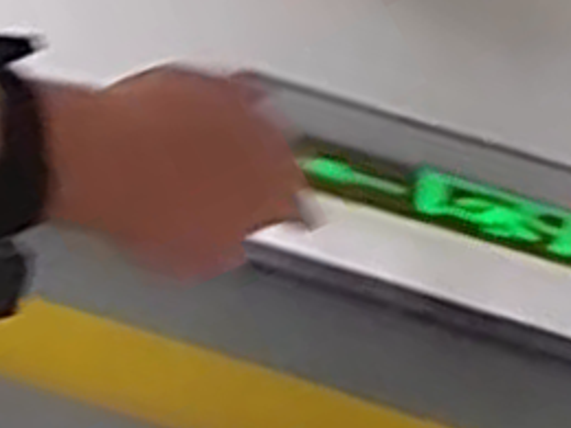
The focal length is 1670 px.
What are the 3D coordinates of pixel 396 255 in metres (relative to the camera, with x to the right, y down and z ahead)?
(0.102, 0.038, 1.542)

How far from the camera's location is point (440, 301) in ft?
5.094

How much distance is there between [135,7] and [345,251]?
0.712 metres

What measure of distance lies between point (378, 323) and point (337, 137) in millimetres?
610

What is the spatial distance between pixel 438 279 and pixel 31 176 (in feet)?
3.191

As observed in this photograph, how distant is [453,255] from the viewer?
1.530 meters

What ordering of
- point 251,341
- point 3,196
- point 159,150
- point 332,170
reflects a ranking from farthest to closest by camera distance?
point 251,341, point 332,170, point 159,150, point 3,196

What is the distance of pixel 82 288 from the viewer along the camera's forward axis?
1510 mm

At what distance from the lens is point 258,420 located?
1614mm

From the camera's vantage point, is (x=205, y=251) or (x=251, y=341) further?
(x=251, y=341)

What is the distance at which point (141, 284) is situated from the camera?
5.032ft

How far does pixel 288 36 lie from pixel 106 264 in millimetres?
660

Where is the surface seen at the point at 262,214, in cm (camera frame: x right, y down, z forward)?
(-1.0, 0.0, 72.7)

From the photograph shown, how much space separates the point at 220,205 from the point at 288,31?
0.182m

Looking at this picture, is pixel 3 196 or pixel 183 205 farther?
pixel 183 205

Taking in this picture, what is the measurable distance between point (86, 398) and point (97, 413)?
2.5 cm

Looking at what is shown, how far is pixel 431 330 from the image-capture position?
1568 millimetres

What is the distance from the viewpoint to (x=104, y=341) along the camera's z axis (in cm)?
158.7

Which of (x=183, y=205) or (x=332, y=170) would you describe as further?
(x=332, y=170)

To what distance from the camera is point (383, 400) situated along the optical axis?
1.600 metres

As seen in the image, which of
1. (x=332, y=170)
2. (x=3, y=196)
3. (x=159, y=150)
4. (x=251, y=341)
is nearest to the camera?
(x=3, y=196)

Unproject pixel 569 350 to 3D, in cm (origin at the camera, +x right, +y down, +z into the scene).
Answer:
(26.2, 12.5, 154.5)

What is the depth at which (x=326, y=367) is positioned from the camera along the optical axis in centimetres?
159.3
